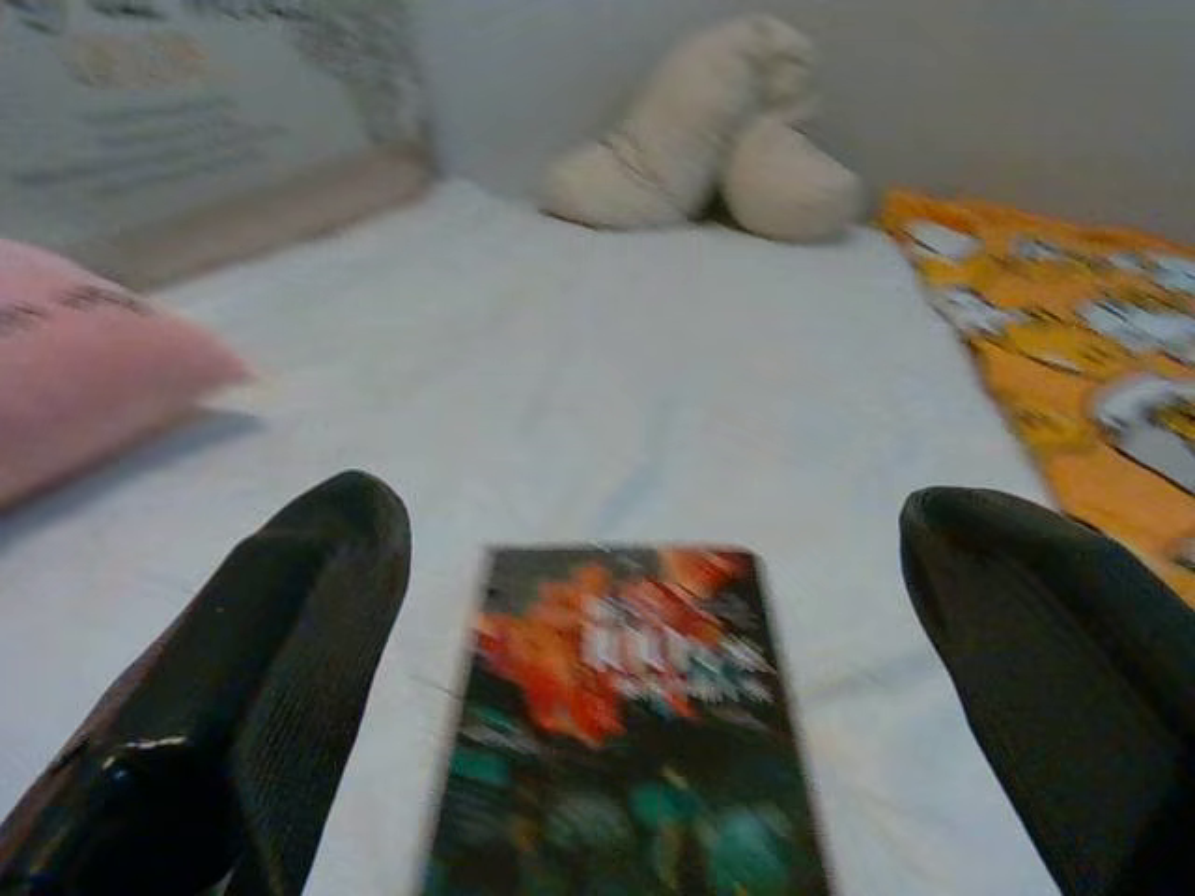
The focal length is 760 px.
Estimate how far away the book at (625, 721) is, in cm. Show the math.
Actual size ≈ 12.8 cm
Edges: (458, 721), (790, 721)
Size in the image = 790 − 458 = 332 px
Depth = focal length × actual size / size in the image = 760 × 12.8 / 332 = 29.3 cm
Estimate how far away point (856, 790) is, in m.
0.281
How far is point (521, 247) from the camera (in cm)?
90.6
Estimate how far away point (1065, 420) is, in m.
0.562
